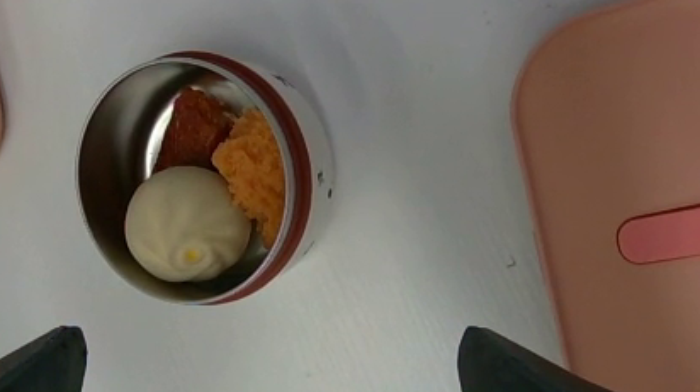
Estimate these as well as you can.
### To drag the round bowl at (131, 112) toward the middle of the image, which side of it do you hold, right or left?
Right

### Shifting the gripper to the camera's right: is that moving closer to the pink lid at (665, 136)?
Yes

